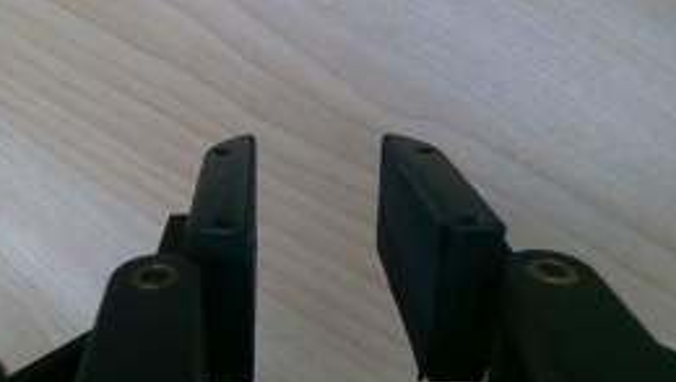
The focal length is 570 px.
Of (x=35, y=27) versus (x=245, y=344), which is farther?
(x=35, y=27)

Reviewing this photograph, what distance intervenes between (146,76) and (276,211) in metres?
0.060

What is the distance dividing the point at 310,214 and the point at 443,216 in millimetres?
98

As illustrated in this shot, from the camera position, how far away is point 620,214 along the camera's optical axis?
0.178 metres

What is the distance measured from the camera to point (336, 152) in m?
0.175

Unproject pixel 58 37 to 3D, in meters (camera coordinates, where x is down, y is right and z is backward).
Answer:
(-0.050, -0.092, -0.173)

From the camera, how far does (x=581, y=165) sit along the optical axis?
0.178 meters

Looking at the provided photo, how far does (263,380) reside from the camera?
0.560ft

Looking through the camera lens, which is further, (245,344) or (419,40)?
(419,40)

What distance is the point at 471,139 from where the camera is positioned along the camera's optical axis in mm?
177

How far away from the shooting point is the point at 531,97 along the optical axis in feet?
0.585

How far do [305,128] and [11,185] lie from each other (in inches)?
3.76

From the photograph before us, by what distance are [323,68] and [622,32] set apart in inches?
3.64

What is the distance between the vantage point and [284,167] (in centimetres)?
17.4

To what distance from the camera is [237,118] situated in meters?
0.174

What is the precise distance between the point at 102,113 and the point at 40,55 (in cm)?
2.9

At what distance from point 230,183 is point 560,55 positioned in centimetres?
13.1

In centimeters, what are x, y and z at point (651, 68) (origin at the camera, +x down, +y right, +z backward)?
(-3.8, 9.5, -18.1)

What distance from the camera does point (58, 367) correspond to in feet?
0.212

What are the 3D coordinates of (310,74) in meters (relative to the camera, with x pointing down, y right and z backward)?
(-0.037, -0.009, -0.175)

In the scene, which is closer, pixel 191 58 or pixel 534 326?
pixel 534 326
